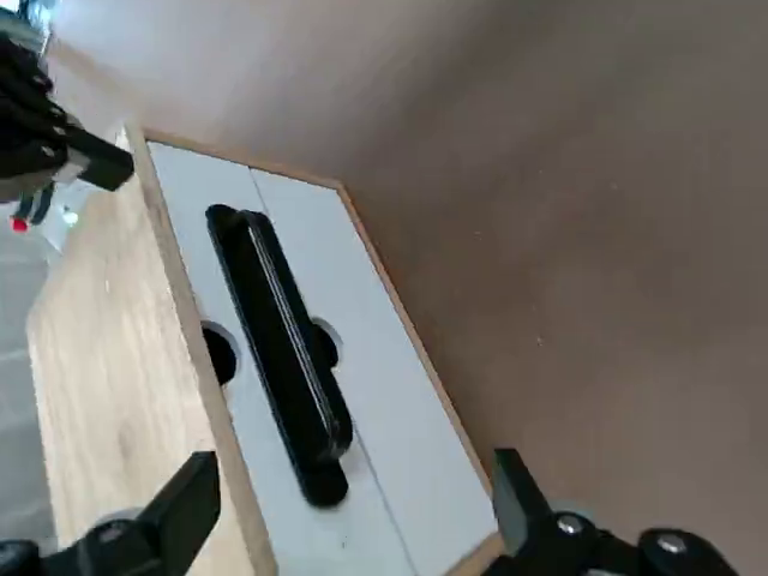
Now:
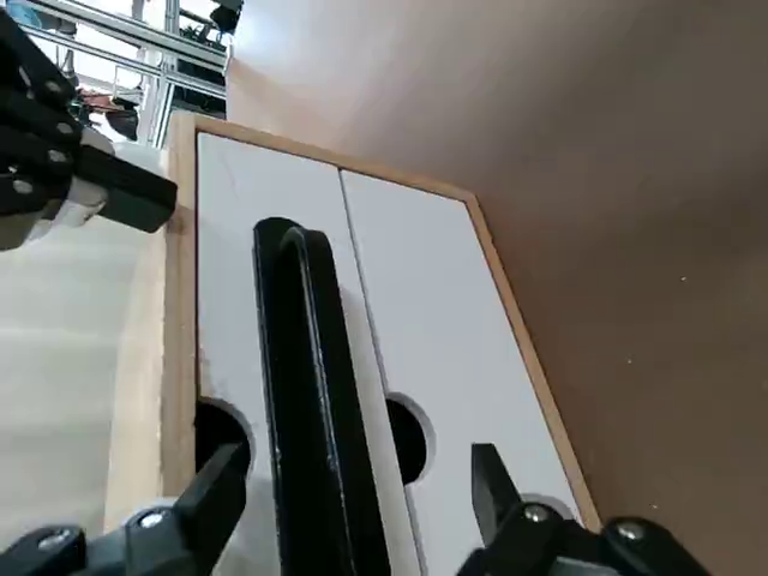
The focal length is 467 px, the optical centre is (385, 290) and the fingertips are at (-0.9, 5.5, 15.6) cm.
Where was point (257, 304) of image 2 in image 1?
[220, 264]
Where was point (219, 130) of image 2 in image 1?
[161, 138]
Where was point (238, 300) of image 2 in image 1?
[206, 261]
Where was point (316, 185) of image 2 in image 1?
[235, 179]
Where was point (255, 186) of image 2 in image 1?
[196, 181]
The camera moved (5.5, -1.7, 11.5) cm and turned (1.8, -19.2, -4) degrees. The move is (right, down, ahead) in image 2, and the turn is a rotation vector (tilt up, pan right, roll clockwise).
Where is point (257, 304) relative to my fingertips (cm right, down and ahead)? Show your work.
Same point in image 1: (220, 264)
Lens distortion: small
Without the rotation = (220, 264) rotated by (-1.8, 19.2, 4) degrees = (384, 274)
Disparity in x = 384 - 257 = 127 px
Pixels from centre = 384 - 385 = -1 px
Depth = (focal length · move right - pixels from centre · move ahead) / disparity = (467 · 5.5 - (-1) · 11.5) / 127 = (2568.5 - (-11.5)) / 127 = 2580 / 127 = 20.3 cm
Right of the camera = (x - centre x) · depth / focal length = (257 - 385) · 20.3 / 467 = -5.6 cm
Down from the camera = (y - centre y) · depth / focal length = (304 - 290) · 20.3 / 467 = 0.6 cm
From the fingertips = (right, down, depth) - fingertips = (-5.6, 0.6, 20.3) - (-0.9, 5.5, 15.6) = (-4.7, -4.9, 4.7) cm
Would closing now pinch that exact spot? no
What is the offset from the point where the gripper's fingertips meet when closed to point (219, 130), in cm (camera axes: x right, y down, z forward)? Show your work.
Same point in image 1: (161, 138)
Lens distortion: small
Without the rotation = (161, 138) rotated by (-1.8, 19.2, 4) degrees = (343, 158)
Disparity in x = 343 - 219 = 124 px
Pixels from centre = 343 - 385 = -42 px
Depth = (focal length · move right - pixels from centre · move ahead) / disparity = (467 · 5.5 - (-42) · 11.5) / 124 = (2568.5 - (-483)) / 124 = 3051.5 / 124 = 24.6 cm
Right of the camera ≈ -8.9 cm
Down from the camera ≈ -8.5 cm
From the fingertips = (right, down, depth) - fingertips = (-8.9, -8.5, 24.6) - (-0.9, 5.5, 15.6) = (-8.0, -14.0, 9.0) cm
Would closing now pinch that exact spot? no
